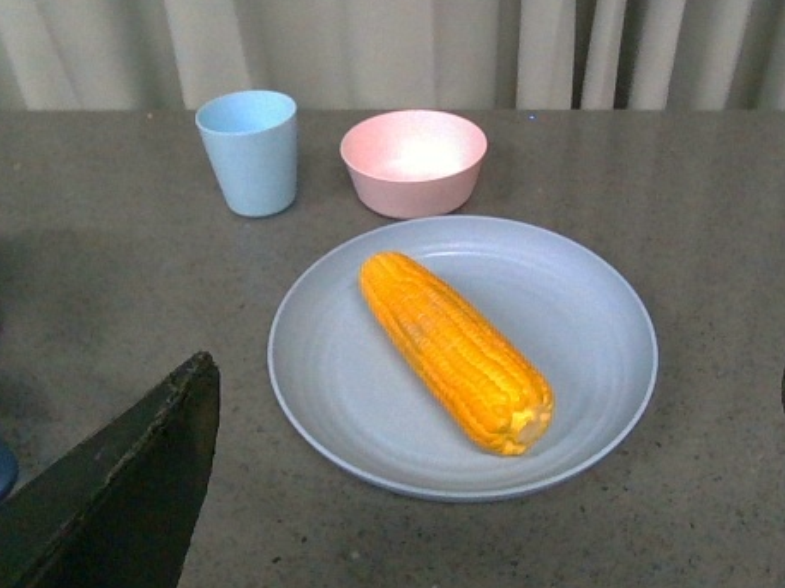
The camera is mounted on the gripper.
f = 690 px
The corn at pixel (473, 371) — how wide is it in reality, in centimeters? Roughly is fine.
5 centimeters
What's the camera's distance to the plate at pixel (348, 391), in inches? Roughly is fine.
16 inches
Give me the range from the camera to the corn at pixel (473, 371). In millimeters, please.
354 millimeters
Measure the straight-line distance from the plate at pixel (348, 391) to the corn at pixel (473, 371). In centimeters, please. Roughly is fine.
8 centimeters
